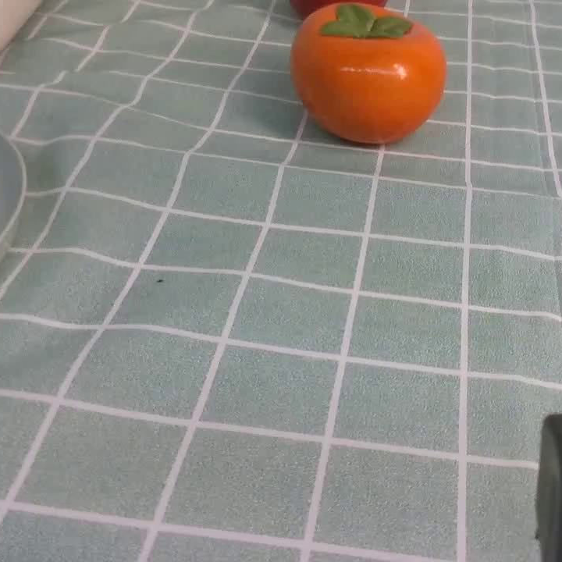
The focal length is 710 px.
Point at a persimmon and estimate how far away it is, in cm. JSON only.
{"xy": [368, 59], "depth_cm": 35.4}
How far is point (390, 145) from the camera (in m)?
0.391
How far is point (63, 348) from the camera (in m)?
0.271
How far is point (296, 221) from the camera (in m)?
0.336
